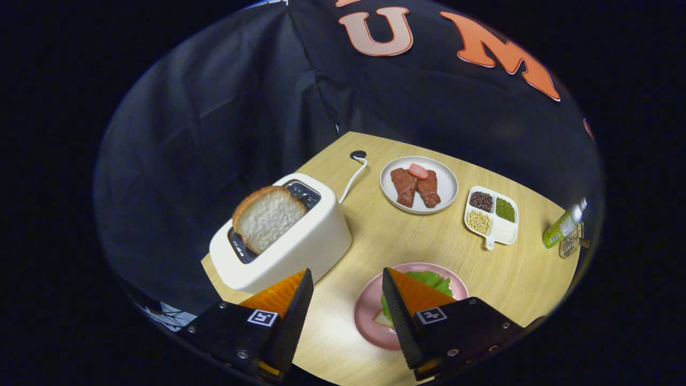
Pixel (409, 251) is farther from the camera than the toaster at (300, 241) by 12.5 cm.
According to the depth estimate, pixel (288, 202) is 21.4 cm from the camera.
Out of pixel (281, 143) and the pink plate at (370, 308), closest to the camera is the pink plate at (370, 308).
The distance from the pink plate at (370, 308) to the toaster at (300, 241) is 18.6 cm.
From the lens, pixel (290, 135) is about 84.9 cm away.
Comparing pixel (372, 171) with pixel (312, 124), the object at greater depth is pixel (312, 124).
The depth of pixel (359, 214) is 41.4 cm.
